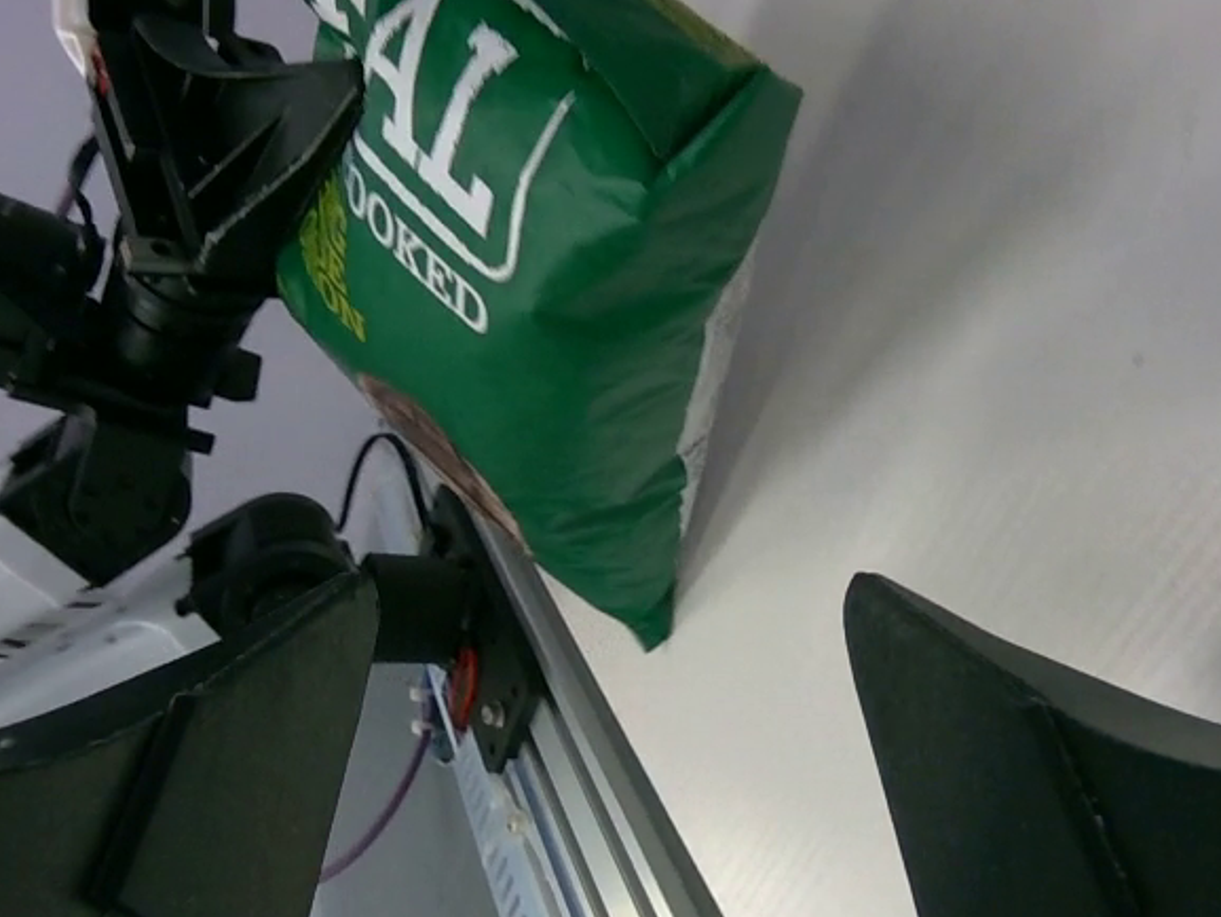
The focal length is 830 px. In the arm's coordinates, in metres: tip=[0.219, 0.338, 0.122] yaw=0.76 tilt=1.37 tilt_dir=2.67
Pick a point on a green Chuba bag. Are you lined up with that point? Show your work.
Green Chuba bag: at (520, 250)
Going straight down, the gripper lands at: (1001, 631)
Gap right in the picture ≈ -0.013 m
Gap up in the picture ≈ 0.075 m
Picture right, in the arm's axes = (cos(yaw), sin(yaw)) = (cos(0.76), sin(0.76)) = (0.725, 0.689)
Picture up, in the arm's axes = (-sin(yaw), cos(yaw)) = (-0.689, 0.725)
Move = gap right * picture right + gap up * picture up = -0.013 * (0.725, 0.689) + 0.075 * (-0.689, 0.725) = (-0.061, 0.045) m
New position = tip + move = (0.219, 0.338) + (-0.061, 0.045) = (0.158, 0.383) m
Distance to move = sqrt((-0.061)^2 + 0.045^2) = 0.076 m
Lined up (within 0.02 m)? 0.076 >= 0.02, so no
